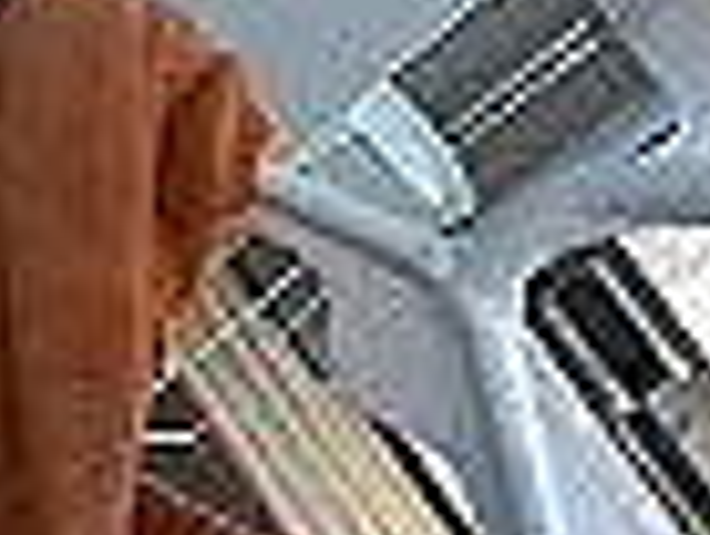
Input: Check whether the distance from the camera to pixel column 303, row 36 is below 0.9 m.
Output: yes
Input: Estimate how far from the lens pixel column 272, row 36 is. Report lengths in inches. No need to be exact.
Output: around 20 in
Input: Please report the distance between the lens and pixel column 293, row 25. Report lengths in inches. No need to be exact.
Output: around 20 in
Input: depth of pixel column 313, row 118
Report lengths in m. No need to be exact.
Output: around 0.52 m
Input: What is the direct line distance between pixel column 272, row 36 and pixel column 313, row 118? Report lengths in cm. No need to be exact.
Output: around 5 cm
